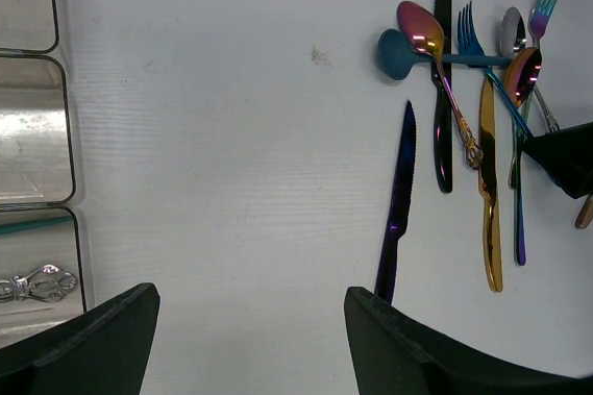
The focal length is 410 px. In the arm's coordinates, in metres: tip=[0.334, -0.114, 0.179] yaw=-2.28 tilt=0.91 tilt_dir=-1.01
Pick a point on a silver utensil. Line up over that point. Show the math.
Silver utensil: pixel (48, 282)
Going straight down, the gripper lands at: (179, 264)
Gap right in the image ≈ -0.087 m
Gap up in the image ≈ -0.011 m
Image right, in the arm's axes = (cos(yaw), sin(yaw)) = (cos(-2.28), sin(-2.28)) = (-0.651, -0.759)
Image up, in the arm's axes = (-sin(yaw), cos(yaw)) = (0.759, -0.651)
Move = gap right * image right + gap up * image up = -0.087 * (-0.651, -0.759) + (-0.011) * (0.759, -0.651) = (0.048, 0.073) m
New position = tip + move = (0.334, -0.114) + (0.048, 0.073) = (0.382, -0.041) m
Distance to move = sqrt(0.048^2 + 0.073^2) = 0.087 m
Lined up to begin with (within 0.02 m)? 0.087 >= 0.02, so no
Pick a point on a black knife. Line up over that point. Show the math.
Black knife: pixel (444, 10)
Going straight down, the gripper lands at: (179, 264)
Gap right in the image ≈ 0.228 m
Gap up in the image ≈ 0.222 m
Image right, in the arm's axes = (cos(yaw), sin(yaw)) = (cos(-2.28), sin(-2.28)) = (-0.651, -0.759)
Image up, in the arm's axes = (-sin(yaw), cos(yaw)) = (0.759, -0.651)
Move = gap right * image right + gap up * image up = 0.228 * (-0.651, -0.759) + 0.222 * (0.759, -0.651) = (0.020, -0.318) m
New position = tip + move = (0.334, -0.114) + (0.020, -0.318) = (0.354, -0.432) m
Distance to move = sqrt(0.020^2 + (-0.318)^2) = 0.319 m
Lined up to begin with (within 0.02 m)? 0.319 >= 0.02, so no
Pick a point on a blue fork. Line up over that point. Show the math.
Blue fork: pixel (468, 42)
Going straight down, the gripper lands at: (179, 264)
Gap right in the image ≈ 0.257 m
Gap up in the image ≈ 0.201 m
Image right, in the arm's axes = (cos(yaw), sin(yaw)) = (cos(-2.28), sin(-2.28)) = (-0.651, -0.759)
Image up, in the arm's axes = (-sin(yaw), cos(yaw)) = (0.759, -0.651)
Move = gap right * image right + gap up * image up = 0.257 * (-0.651, -0.759) + 0.201 * (0.759, -0.651) = (-0.015, -0.326) m
New position = tip + move = (0.334, -0.114) + (-0.015, -0.326) = (0.319, -0.440) m
Distance to move = sqrt((-0.015)^2 + (-0.326)^2) = 0.326 m
Lined up to begin with (within 0.02 m)? 0.326 >= 0.02, so no
